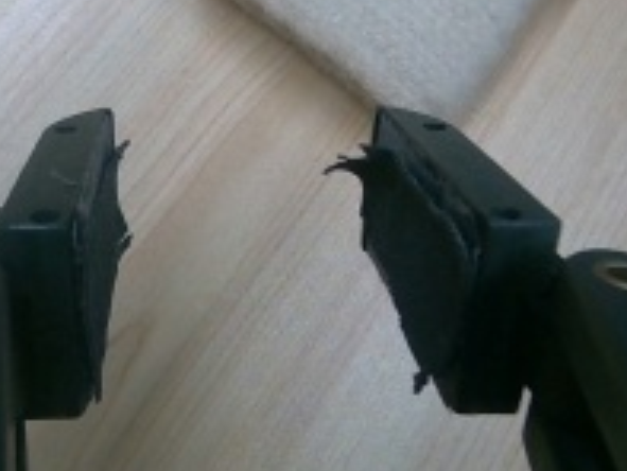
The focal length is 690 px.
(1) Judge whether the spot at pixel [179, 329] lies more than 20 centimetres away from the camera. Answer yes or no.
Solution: no
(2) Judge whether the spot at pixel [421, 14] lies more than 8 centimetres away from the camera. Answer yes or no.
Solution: yes
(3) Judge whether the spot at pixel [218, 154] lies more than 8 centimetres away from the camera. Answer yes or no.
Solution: yes
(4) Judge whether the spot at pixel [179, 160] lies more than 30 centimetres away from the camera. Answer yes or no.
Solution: no
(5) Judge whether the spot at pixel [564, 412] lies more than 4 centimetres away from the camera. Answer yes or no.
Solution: yes
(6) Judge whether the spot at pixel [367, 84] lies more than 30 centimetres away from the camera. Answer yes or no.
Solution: no
